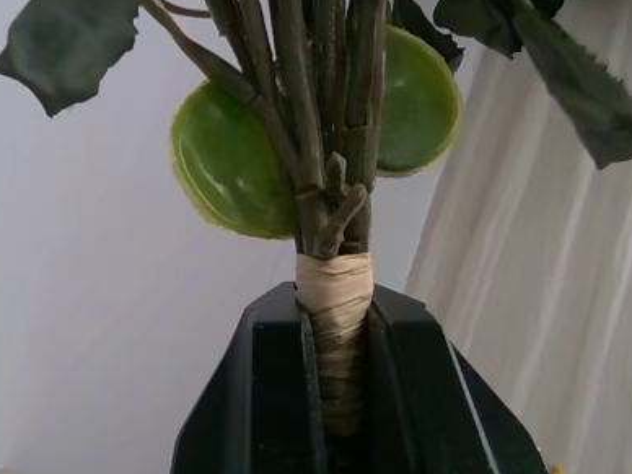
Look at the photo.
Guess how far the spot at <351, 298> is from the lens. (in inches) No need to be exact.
3 inches
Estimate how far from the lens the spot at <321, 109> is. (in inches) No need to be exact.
3 inches
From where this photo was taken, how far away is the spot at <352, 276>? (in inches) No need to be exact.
3 inches
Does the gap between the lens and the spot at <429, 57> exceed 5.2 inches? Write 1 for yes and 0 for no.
0
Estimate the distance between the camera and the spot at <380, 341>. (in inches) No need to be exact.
3 inches
